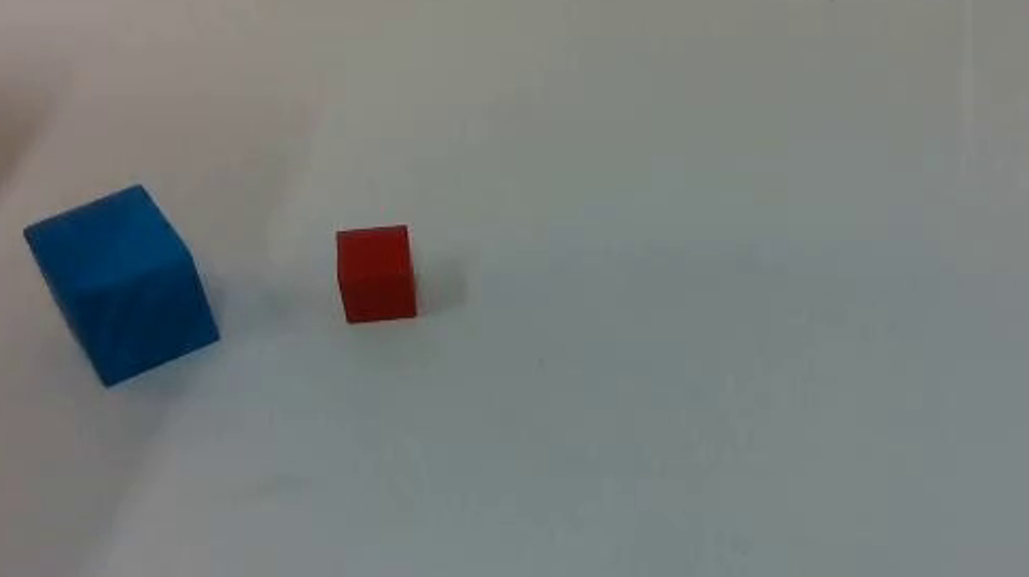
Query: In a vertically flipped version of this photo, is the large blue cube @ (121, 283) on the left or right?
Result: Left.
Query: If the image centre were the origin and the x-axis pointed right, would the large blue cube @ (121, 283)'s x value be negative or positive?
Result: Negative.
